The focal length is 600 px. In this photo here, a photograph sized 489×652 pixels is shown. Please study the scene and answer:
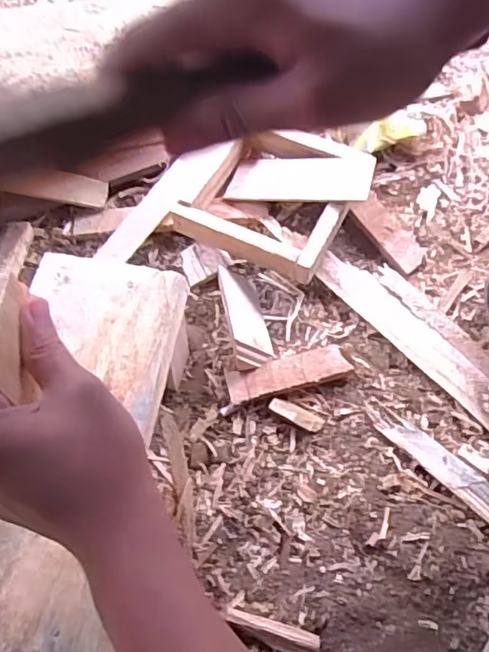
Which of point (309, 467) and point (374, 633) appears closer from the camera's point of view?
point (374, 633)

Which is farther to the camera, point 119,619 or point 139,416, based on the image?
point 139,416

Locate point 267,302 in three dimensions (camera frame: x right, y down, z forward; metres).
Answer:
(0.023, -0.023, 0.589)

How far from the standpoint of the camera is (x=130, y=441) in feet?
0.925

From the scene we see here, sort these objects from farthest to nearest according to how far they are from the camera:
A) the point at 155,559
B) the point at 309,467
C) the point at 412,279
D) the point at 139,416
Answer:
the point at 412,279, the point at 309,467, the point at 139,416, the point at 155,559

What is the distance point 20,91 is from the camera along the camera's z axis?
0.212 meters

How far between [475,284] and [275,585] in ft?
1.097

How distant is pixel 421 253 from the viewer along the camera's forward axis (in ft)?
1.946

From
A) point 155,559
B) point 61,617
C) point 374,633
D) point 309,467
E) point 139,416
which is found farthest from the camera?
point 309,467

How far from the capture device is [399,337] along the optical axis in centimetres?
55.4

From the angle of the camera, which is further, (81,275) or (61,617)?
(81,275)

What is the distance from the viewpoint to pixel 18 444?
0.264 meters

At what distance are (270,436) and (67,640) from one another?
230 millimetres

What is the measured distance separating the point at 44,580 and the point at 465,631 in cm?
31.4

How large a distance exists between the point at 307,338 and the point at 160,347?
175mm

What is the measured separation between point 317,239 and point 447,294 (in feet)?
0.452

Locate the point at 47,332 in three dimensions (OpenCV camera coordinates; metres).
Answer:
(-0.100, 0.003, 0.301)

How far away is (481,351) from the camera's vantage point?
547 millimetres

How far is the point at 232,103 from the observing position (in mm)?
226

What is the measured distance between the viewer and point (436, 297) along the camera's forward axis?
57.4 centimetres

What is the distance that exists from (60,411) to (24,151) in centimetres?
12.0

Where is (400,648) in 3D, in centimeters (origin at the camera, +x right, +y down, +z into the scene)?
(11.9, 24.5, 45.5)

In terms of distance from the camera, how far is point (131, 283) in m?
0.464
